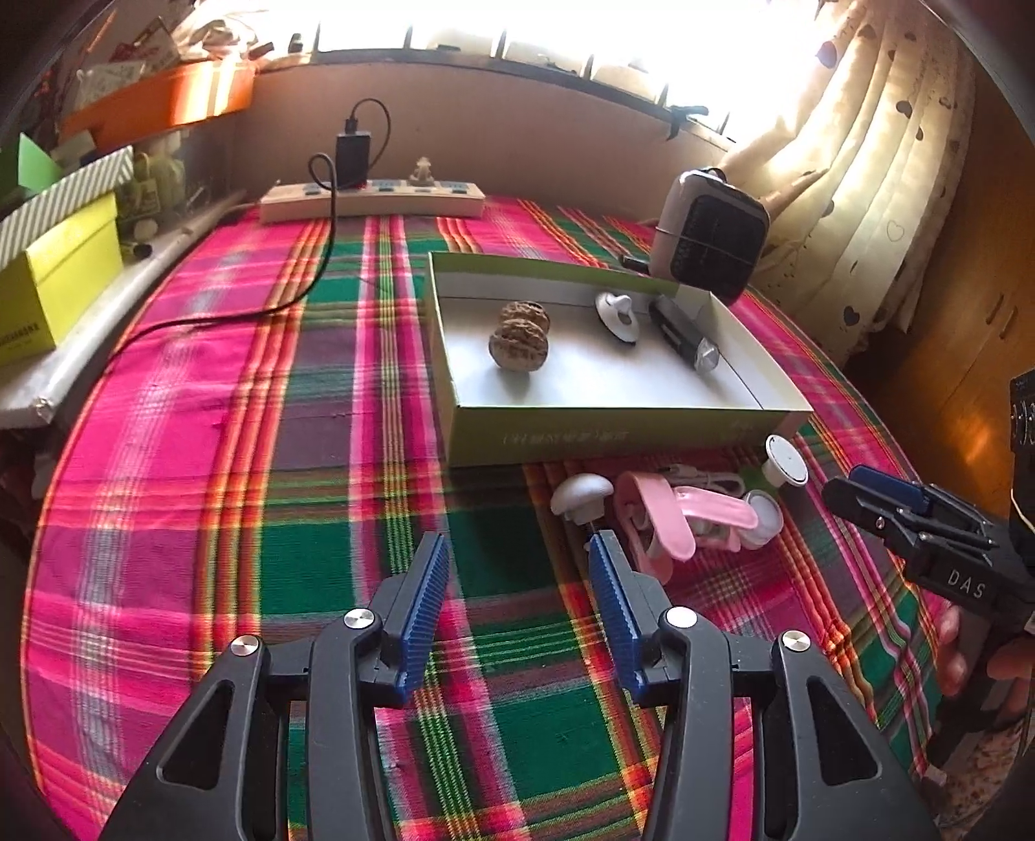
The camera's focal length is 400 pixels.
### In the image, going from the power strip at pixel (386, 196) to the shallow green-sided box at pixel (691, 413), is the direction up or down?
down

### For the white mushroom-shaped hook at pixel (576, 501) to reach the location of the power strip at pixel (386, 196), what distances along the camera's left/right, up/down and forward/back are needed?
16.0 centimeters to the left, then 27.9 centimeters up, then 20.1 centimeters forward

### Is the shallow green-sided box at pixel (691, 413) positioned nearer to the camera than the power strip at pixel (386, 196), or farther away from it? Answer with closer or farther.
closer

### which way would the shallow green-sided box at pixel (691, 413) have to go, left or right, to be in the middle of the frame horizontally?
left

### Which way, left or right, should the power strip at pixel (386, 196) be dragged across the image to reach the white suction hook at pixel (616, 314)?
right

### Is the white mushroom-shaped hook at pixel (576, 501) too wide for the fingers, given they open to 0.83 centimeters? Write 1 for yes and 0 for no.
1

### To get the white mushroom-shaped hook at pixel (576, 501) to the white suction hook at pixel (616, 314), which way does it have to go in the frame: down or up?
up

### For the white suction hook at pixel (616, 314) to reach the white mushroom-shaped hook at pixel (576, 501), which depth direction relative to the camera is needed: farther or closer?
closer

